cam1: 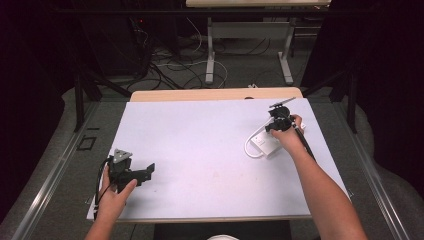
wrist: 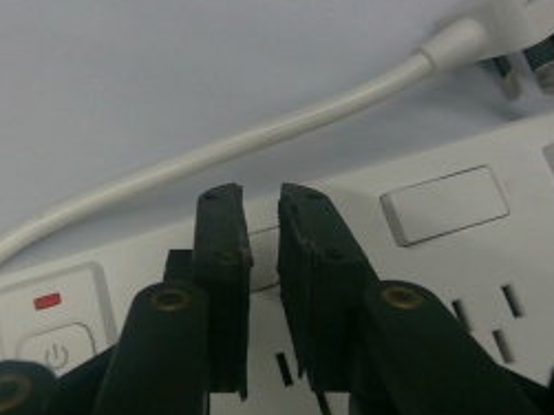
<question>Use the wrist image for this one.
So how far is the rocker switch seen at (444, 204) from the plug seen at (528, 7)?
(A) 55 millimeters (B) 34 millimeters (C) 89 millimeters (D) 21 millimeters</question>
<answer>(A) 55 millimeters</answer>
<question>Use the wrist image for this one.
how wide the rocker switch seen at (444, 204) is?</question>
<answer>13 millimeters</answer>
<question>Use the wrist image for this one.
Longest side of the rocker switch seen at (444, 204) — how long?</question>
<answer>29 millimeters</answer>
